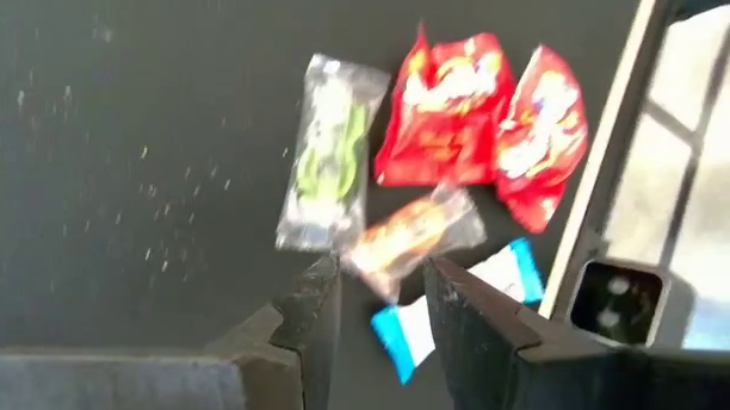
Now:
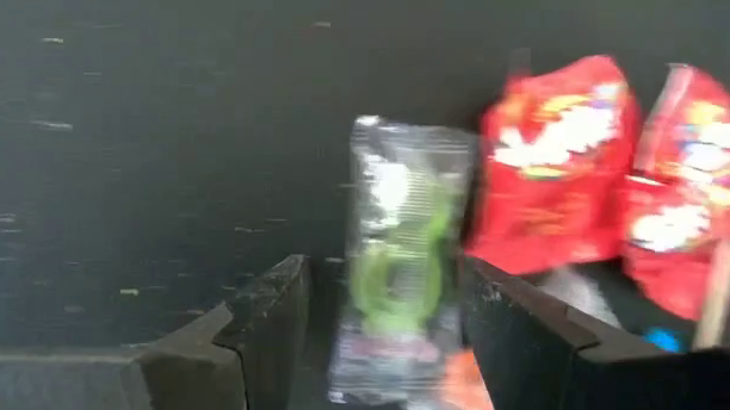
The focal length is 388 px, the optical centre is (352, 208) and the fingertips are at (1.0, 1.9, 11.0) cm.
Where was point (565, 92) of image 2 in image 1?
[460, 56]
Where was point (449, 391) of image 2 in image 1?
[357, 257]
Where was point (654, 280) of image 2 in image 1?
[515, 202]
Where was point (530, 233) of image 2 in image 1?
[424, 156]
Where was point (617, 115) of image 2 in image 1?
[494, 75]
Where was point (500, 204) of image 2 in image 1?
[404, 131]
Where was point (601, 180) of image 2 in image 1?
[481, 123]
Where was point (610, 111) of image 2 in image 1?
[491, 72]
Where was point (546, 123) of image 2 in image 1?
[444, 76]
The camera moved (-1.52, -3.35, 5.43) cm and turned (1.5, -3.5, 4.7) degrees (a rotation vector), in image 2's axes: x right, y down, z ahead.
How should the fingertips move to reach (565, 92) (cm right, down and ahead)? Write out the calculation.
In image 1: (460, 56)
Lens distortion: small
Corrected for the turn = (460, 56) rotated by (-1.5, 3.5, -4.7) degrees = (472, 56)
Parallax in x = 472 - 565 = -93 px
Pixels from centre = 472 - 352 = 120 px
Depth = (focal length * move right - pixels from centre * move ahead) / parallax = (388 * (-1.52) - 120 * 5.43) / (-93) = (-589.76 - 651.6) / (-93) = -1241.36 / (-93) = 13.3 cm
Right of the camera = (x - centre x) * depth / focal length = (565 - 352) * 13.3 / 388 = 7.3 cm
Down from the camera = (y - centre y) * depth / focal length = (92 - 208) * 13.3 / 388 = -4.0 cm
From the fingertips = (right, down, depth) - fingertips = (7.3, -4.0, 13.3) - (1.0, 1.9, 11.0) = (6.3, -5.9, 2.3) cm
Between the fingers? no
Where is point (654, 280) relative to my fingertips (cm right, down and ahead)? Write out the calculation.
In image 1: (515, 202)
Lens distortion: small
Corrected for the turn = (515, 202) rotated by (-1.5, 3.5, -4.7) degrees = (543, 197)
Parallax in x = 543 - 654 = -111 px
Pixels from centre = 543 - 352 = 191 px
Depth = (focal length * move right - pixels from centre * move ahead) / parallax = (388 * (-1.52) - 191 * 5.43) / (-111) = (-589.76 - 1037.13) / (-111) = -1626.89 / (-111) = 14.7 cm
Right of the camera: about 11.6 cm
Down from the camera: about 2.8 cm
From the fingertips = (right, down, depth) - fingertips = (11.6, 2.8, 14.7) - (1.0, 1.9, 11.0) = (10.6, 0.9, 3.7) cm
Between the fingers? no
